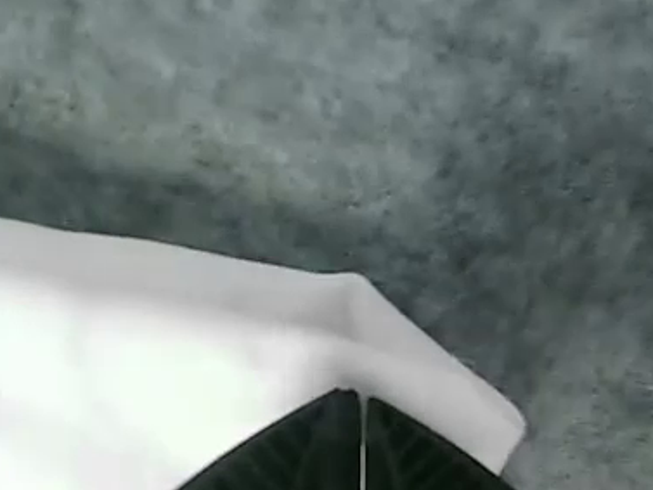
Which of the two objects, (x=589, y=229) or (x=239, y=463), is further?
(x=589, y=229)

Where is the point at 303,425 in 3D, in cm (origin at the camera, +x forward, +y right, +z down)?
(12.1, -0.4, 2.8)

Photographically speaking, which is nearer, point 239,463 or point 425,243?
point 239,463

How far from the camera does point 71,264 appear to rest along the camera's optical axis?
146mm

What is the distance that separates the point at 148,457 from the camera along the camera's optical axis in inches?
6.06

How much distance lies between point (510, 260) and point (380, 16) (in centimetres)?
4.7

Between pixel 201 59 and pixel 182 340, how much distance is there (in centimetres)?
5.0

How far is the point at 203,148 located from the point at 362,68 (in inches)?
1.21

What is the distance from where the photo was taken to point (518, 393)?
0.142 m

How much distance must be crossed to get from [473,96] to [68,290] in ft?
0.263

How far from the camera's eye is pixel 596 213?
5.23 inches

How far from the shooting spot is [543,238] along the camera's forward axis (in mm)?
135

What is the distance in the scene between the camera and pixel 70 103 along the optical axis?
140 mm

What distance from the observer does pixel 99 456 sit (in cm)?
15.5

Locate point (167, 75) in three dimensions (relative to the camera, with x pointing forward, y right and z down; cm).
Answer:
(13.7, -2.6, -2.8)

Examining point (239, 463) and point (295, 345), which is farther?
point (295, 345)

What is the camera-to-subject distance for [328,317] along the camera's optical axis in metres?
0.139

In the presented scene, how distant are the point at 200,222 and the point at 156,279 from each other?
0.013 metres

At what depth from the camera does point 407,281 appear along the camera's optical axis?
140 mm

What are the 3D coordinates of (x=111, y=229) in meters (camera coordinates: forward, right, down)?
(0.144, -0.038, -0.003)

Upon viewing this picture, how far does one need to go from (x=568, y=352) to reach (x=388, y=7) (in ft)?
0.224
